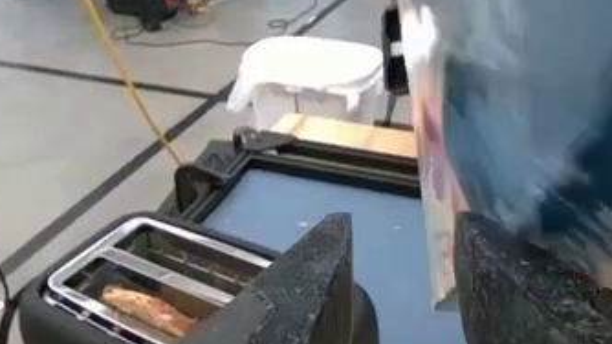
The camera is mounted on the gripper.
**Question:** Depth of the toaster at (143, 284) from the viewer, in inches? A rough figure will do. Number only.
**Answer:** 17

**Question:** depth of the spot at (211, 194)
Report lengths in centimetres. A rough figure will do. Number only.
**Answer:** 82

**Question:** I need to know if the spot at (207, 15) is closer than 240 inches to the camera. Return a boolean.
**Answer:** True

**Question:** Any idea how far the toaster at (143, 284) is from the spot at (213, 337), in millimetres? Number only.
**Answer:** 376

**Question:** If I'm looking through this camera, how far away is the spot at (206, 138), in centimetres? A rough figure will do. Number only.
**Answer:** 273

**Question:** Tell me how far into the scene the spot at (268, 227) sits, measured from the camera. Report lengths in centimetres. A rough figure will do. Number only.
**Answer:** 77

